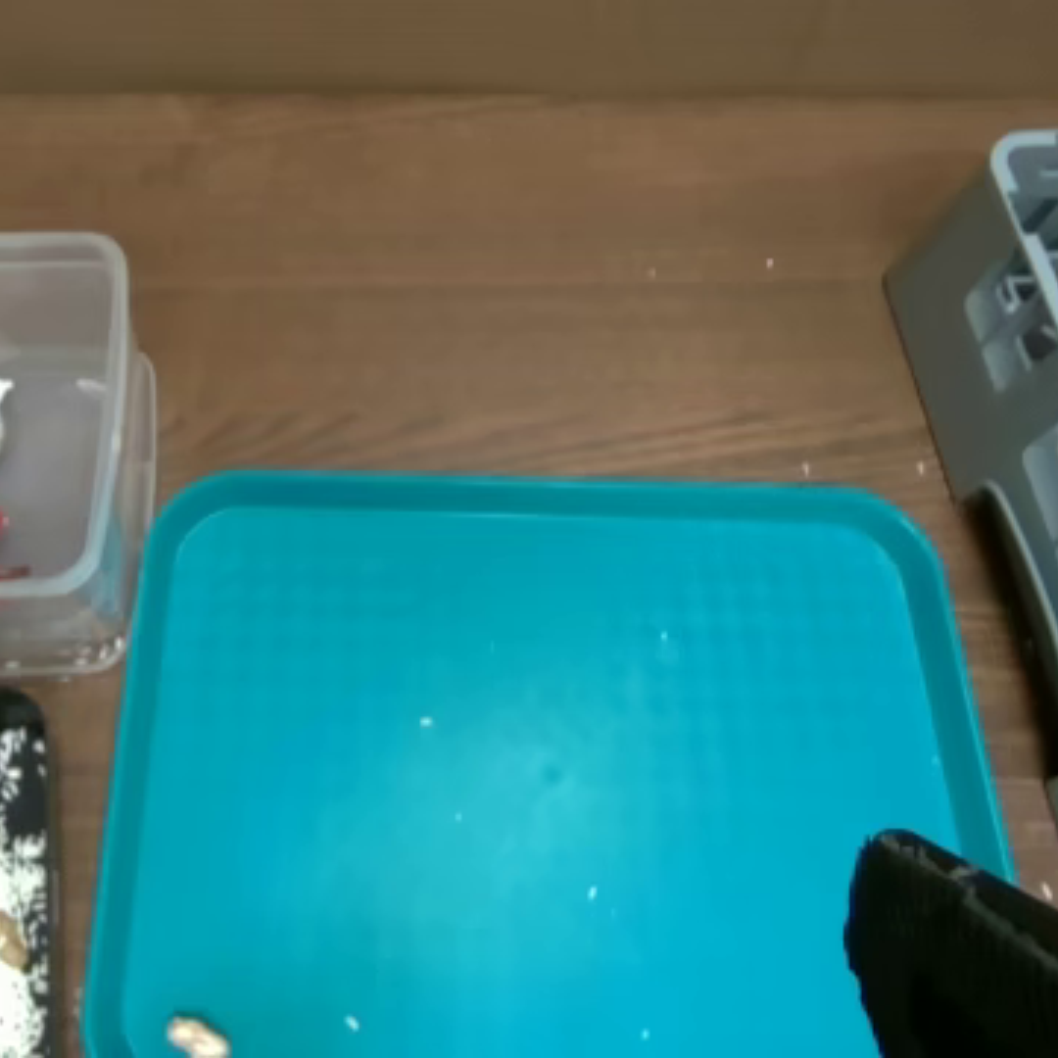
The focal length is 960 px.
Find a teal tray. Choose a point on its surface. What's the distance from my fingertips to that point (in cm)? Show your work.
Where the fingertips would meet: at (389, 869), depth ≈ 9.5 cm
Teal tray: at (545, 715), depth ≈ 46.7 cm
Forward = object depth − fingertip depth = 46.7 − 9.5 = 37.2 cm
Right of the fingertips ≈ 7.2 cm
Down from the fingertips ≈ 5.6 cm
Distance = √(forward² + right² + down²) = √(37.2² + 7.2² + 5.6²) = 38.3 cm
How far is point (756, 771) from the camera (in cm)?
45.8
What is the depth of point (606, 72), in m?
0.64
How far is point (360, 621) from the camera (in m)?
0.48
